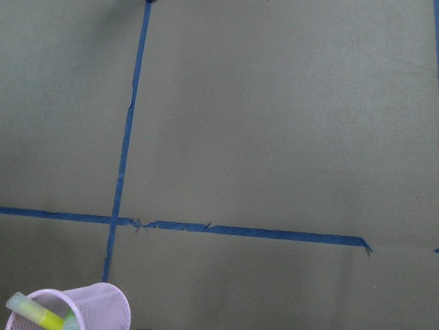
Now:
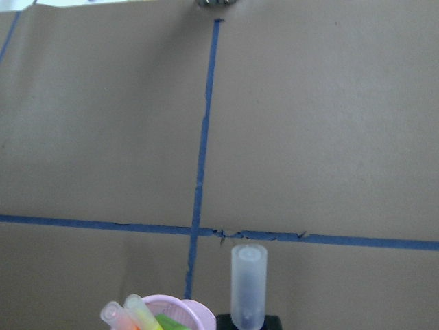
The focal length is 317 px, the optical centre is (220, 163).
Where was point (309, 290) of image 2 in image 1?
[208, 277]
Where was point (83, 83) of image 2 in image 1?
[21, 71]
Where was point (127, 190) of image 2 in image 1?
[58, 180]
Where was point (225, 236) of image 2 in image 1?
[140, 226]
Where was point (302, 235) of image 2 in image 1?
[208, 226]
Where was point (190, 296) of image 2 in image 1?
[106, 280]
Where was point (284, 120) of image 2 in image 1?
[203, 110]
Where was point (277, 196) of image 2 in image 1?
[189, 187]
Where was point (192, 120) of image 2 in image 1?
[118, 110]
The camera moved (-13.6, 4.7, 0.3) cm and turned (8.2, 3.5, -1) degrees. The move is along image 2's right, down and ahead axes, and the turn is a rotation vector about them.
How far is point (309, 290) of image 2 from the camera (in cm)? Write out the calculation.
Match in image 1: (208, 277)
Lens distortion: small
Without the rotation = (208, 277) rotated by (-8.2, -3.5, 1) degrees = (185, 332)
Shift in x = 185 - 309 = -124 px
Pixels from centre = 185 - 220 = -35 px
Depth = (focal length * move right - pixels from centre * move ahead) / shift = (317 * (-13.6) - (-35) * 0.3) / (-124) = (-4311.2 - (-10.5)) / (-124) = -4300.7 / (-124) = 34.7 cm
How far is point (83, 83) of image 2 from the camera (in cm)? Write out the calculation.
Match in image 1: (21, 71)
Lens distortion: small
Without the rotation = (21, 71) rotated by (-8.2, -3.5, 1) degrees = (1, 112)
Shift in x = 1 - 83 = -82 px
Pixels from centre = 1 - 220 = -219 px
Depth = (focal length * move right - pixels from centre * move ahead) / shift = (317 * (-13.6) - (-219) * 0.3) / (-82) = (-4311.2 - (-65.7)) / (-82) = -4245.5 / (-82) = 51.8 cm
